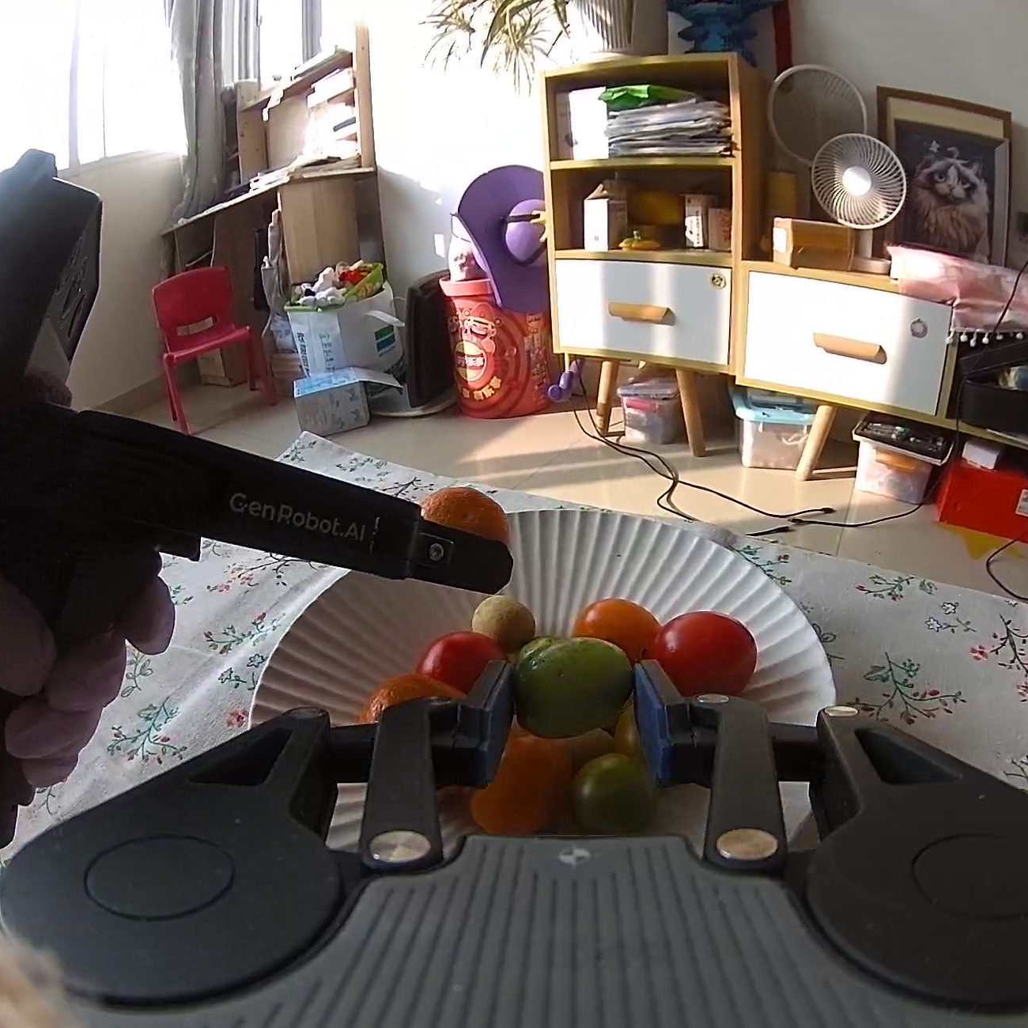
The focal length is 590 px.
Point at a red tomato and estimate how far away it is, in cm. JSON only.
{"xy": [705, 651], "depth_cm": 18.5}
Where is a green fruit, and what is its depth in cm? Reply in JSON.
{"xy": [574, 686], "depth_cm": 13.1}
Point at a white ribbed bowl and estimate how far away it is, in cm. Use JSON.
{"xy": [368, 629], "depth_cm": 23.4}
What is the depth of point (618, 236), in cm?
102.1
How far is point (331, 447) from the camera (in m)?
0.466
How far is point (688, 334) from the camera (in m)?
1.006
